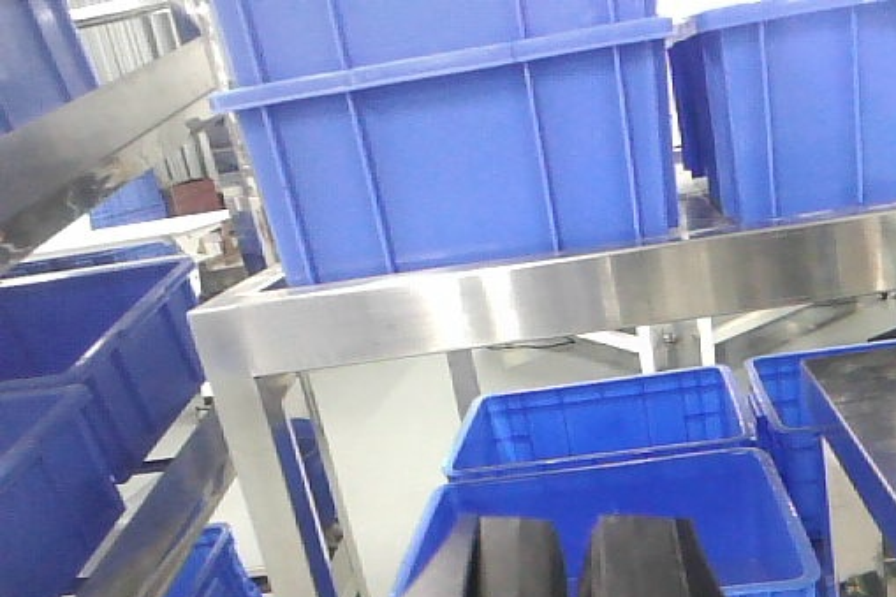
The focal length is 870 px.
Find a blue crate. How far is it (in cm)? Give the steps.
Location: (521, 148)
Edge pixels: (263, 194), (669, 126)
Span in the image = √((669 − 263)² + (194 − 126)²) = 412 px
Real span ≈ 31.7 cm
Depth = focal length × real span ÷ span in the image = 870 × 31.7 ÷ 412 = 66.9 cm
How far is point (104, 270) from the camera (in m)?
1.283
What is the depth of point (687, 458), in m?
1.114
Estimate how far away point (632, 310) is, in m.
0.645
